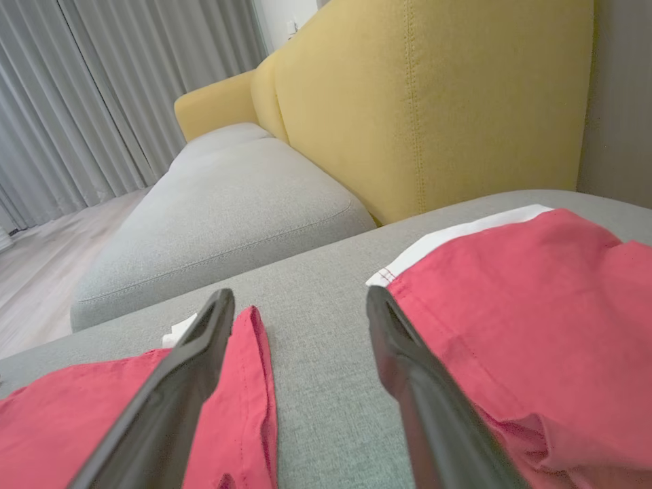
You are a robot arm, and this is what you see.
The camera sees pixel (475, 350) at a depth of 0.16 metres.
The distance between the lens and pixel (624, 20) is 0.46 metres.
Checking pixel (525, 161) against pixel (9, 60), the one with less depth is pixel (525, 161).
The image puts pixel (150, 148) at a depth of 3.21 metres.
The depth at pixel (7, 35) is 2.59 metres.
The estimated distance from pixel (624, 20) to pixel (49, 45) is 3.82 metres.
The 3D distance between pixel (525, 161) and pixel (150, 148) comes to 3.47 metres.
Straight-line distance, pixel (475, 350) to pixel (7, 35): 4.10 metres.
